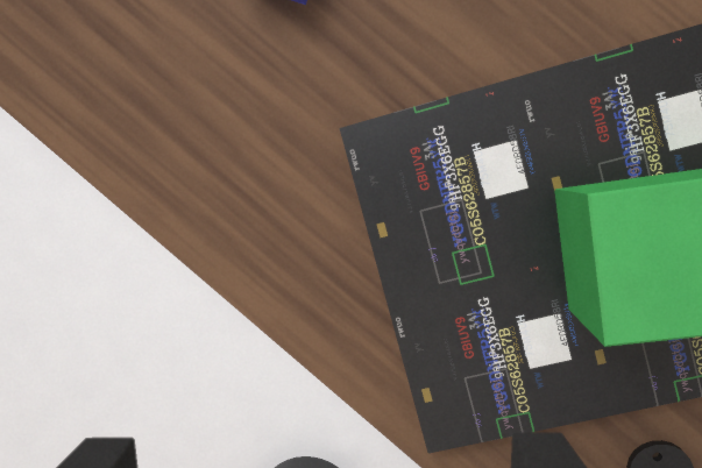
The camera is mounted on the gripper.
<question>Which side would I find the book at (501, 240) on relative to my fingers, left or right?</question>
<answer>Right for the book at (501, 240).</answer>
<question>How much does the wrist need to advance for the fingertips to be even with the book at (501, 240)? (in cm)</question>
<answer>Looks like 13.3 cm.</answer>
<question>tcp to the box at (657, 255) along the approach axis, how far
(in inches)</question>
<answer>About 3.1 in.</answer>
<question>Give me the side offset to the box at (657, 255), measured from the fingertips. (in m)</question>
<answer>Approximately 0.098 m right.</answer>
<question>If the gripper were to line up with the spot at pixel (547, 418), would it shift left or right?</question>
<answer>Right, judging by the image.</answer>
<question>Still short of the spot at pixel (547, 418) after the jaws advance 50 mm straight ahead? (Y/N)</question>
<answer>Y</answer>
